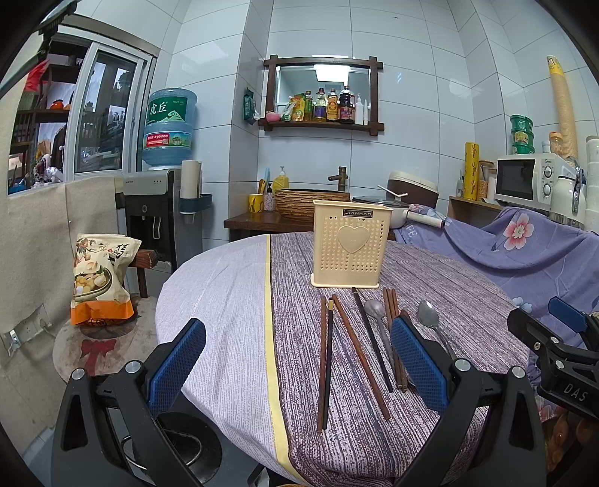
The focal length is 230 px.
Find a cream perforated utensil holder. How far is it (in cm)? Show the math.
Location: (350, 232)
Endpoints: (314, 243), (385, 248)
Size in the image = sqrt((385 - 314)^2 + (248 - 243)^2) = 71 px
Actual size: about 13.1 cm
Depth = focal length * actual size / size in the image = 230 * 13.1 / 71 = 42.4 cm
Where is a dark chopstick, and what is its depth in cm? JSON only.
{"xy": [356, 296], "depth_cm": 38.5}
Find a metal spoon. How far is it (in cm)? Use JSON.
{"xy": [427, 313], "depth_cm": 30.7}
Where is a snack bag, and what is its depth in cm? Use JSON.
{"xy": [103, 256], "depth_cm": 41.5}
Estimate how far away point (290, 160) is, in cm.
136.9
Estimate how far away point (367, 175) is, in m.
1.319
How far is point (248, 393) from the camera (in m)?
0.187
